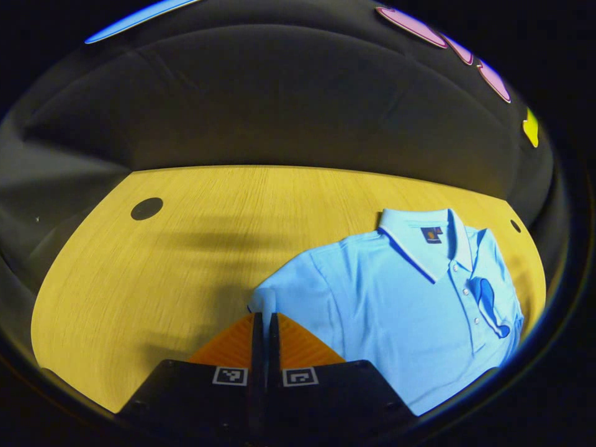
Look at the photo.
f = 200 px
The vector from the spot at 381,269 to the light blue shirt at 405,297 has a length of 2 inches.
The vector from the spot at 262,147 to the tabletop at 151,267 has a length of 9 inches.
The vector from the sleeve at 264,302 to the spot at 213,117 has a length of 10 inches.
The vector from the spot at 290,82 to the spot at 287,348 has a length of 11 inches.
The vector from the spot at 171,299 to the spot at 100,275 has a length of 4 inches.
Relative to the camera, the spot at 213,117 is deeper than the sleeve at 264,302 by 2 inches.
